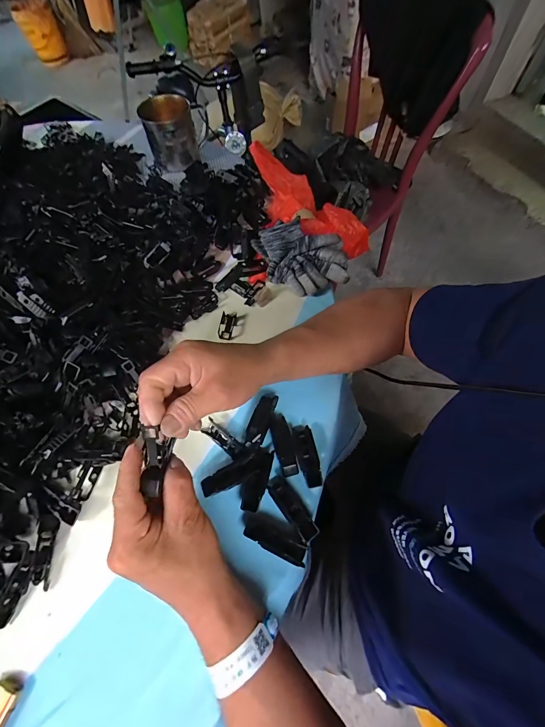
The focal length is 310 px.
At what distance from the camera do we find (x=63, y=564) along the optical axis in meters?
0.320

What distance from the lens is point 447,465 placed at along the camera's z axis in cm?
33.5

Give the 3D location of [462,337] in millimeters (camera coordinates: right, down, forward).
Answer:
(198, -27, 328)

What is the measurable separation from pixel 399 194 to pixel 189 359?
3.857 ft

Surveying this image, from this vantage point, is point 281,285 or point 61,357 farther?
point 281,285

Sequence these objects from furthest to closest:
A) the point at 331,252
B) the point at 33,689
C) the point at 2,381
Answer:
the point at 331,252 > the point at 2,381 > the point at 33,689

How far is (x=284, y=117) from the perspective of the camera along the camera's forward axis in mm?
2002

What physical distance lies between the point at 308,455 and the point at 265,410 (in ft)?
0.238

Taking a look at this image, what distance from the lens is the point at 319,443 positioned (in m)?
0.366

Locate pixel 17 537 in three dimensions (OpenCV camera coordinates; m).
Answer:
(-0.265, 0.181, 0.327)

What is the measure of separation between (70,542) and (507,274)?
208.0 cm

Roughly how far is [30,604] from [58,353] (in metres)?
0.259

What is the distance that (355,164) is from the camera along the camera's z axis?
105.0 cm

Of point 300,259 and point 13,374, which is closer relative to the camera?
point 13,374

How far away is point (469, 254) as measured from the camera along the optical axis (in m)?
1.637

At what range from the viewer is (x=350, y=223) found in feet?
1.562

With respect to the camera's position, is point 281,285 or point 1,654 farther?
point 281,285

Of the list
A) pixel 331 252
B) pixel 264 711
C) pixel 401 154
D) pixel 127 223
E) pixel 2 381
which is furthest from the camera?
pixel 401 154

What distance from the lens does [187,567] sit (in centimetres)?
24.8

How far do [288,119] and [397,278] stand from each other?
135.9 centimetres

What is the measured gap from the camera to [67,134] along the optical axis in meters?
0.682

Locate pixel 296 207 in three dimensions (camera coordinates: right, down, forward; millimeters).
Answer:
(40, -257, 520)

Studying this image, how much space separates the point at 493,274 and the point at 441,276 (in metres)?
0.282
